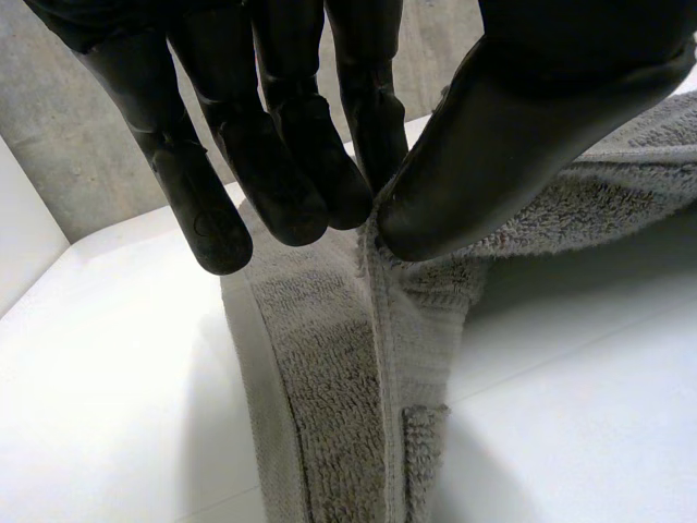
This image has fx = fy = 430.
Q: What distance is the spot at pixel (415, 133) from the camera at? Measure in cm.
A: roughly 61.1cm
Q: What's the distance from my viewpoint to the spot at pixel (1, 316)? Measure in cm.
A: roughly 40.4cm
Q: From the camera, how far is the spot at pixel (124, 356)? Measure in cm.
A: roughly 26.9cm
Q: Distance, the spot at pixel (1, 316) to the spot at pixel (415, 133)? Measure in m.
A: roughly 0.530m
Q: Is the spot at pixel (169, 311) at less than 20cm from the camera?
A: no
